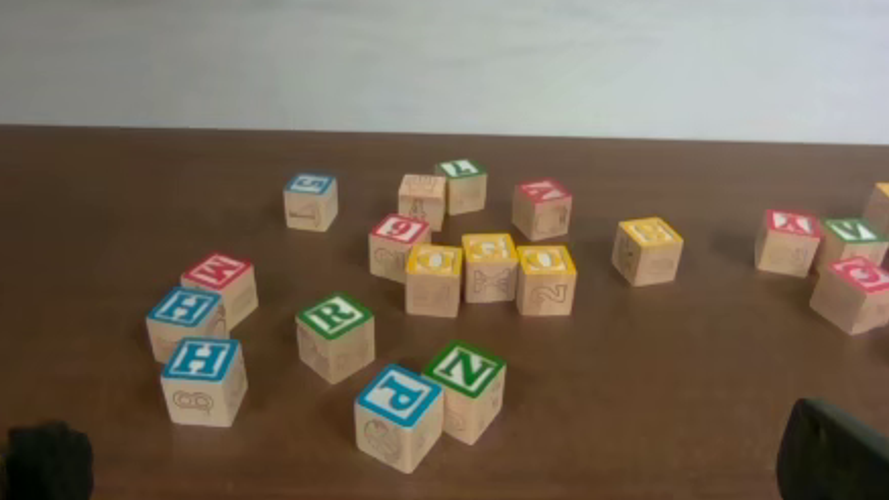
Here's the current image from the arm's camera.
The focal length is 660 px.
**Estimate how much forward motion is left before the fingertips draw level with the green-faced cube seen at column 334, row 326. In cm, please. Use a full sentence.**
In the pointing direction, the distance still to close between the jaws and the green-faced cube seen at column 334, row 326 is 20.6 cm.

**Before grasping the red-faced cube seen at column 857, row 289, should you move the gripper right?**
Yes.

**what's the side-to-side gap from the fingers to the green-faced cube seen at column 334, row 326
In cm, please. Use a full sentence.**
The lateral move that lines the hand up with the green-faced cube seen at column 334, row 326 is 4.0 cm left.

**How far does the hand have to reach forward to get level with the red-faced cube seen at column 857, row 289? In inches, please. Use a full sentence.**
Depth-wise, along the approach, the red-faced cube seen at column 857, row 289 lies in front of the fingers by 9.5 in.

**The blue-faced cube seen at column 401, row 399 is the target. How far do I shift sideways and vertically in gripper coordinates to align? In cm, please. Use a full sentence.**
In the end effector's frame, pointing the fingers straight at the blue-faced cube seen at column 401, row 399 calls for a shift of 0.5 cm left and 12.8 cm down.

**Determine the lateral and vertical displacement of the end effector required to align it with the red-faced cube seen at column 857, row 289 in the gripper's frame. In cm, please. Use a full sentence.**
The sideways and vertical offset from the gripper's axis to the red-faced cube seen at column 857, row 289 is 24.9 cm right and 12.5 cm down.

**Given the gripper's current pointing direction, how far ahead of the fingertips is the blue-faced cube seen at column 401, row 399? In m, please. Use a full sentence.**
The remaining forward travel before the fingers are even with the blue-faced cube seen at column 401, row 399 is 0.156 m.

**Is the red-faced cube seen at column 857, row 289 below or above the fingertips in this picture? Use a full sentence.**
The red-faced cube seen at column 857, row 289 appears above the fingertips in the picture.

